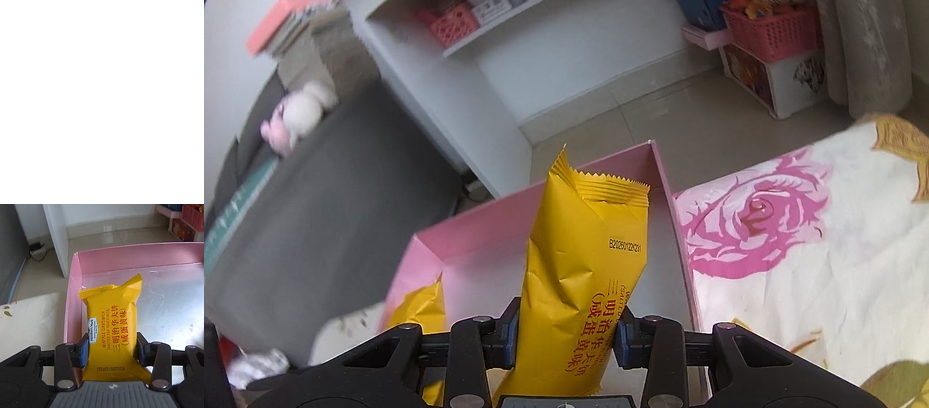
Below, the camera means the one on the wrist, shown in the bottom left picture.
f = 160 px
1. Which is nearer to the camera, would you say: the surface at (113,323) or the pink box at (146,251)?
surface at (113,323)
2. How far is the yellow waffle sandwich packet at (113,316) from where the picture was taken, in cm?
12.6
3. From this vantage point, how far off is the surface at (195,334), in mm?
170
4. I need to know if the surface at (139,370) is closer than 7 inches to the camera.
Yes
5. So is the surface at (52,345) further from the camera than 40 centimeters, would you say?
No
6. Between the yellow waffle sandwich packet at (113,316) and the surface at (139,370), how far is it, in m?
0.046
